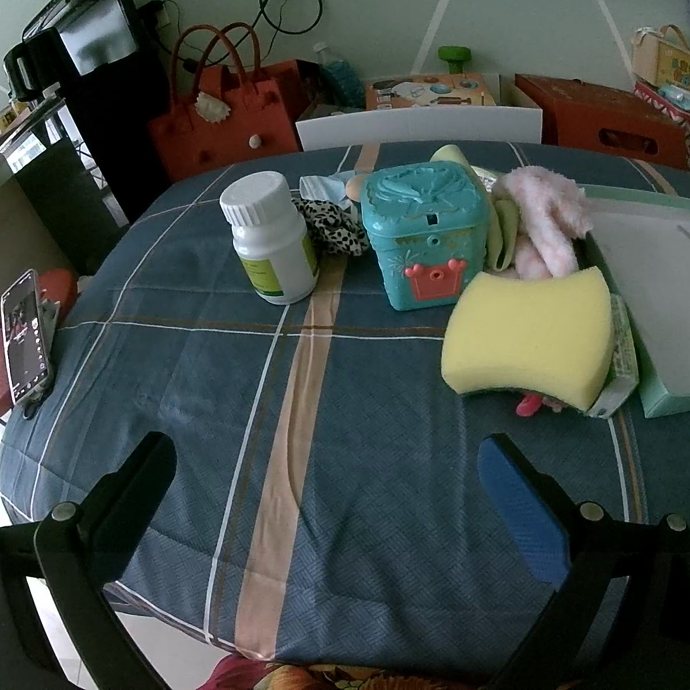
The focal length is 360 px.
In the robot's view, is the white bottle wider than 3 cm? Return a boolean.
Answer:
true
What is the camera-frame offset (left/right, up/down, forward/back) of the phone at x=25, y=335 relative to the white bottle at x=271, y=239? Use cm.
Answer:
31.1 left / 6.9 down / 6.3 forward
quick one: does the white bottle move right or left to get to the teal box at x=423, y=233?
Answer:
right
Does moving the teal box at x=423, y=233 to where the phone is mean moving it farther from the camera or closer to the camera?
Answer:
farther
